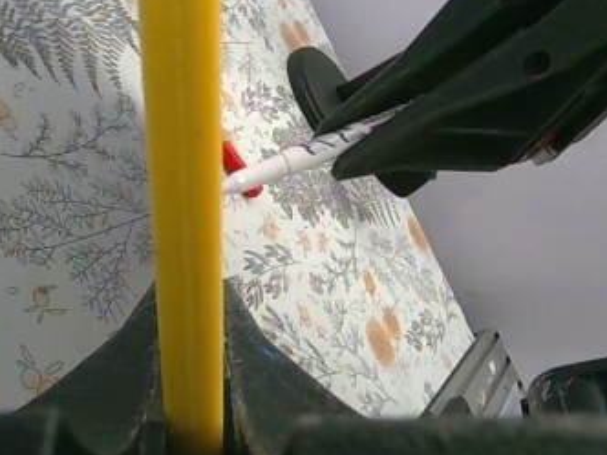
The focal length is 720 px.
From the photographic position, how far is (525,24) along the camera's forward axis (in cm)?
27.9

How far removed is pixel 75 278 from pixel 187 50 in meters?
0.277

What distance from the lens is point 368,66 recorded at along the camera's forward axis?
2.735 ft

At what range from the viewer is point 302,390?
8.8 centimetres

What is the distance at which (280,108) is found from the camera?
1.961 feet

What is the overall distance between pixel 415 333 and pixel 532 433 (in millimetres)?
622

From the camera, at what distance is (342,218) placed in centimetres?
61.4

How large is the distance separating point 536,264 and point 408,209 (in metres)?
0.150

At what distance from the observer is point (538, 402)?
53.4cm

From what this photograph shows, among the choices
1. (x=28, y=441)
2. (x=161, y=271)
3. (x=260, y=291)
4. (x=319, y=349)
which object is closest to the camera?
(x=28, y=441)

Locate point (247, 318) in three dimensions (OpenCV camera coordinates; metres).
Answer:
(-0.009, 0.015, 0.116)

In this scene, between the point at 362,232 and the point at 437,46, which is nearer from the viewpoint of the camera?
the point at 437,46

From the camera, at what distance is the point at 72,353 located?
11.69 inches

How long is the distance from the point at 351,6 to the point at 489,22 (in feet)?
1.928

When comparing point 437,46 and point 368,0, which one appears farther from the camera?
point 368,0

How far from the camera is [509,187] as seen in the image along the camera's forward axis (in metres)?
0.798

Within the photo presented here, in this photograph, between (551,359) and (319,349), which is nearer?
(319,349)

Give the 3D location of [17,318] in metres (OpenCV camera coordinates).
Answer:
(-0.116, 0.037, 0.279)

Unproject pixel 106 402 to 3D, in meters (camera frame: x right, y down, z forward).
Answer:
(-0.022, 0.020, 0.080)

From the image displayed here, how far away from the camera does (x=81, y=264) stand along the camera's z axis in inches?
12.77

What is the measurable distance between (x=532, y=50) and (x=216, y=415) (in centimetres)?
21.6

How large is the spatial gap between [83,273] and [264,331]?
0.764 ft

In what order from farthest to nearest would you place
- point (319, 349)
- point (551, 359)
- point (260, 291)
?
1. point (551, 359)
2. point (319, 349)
3. point (260, 291)
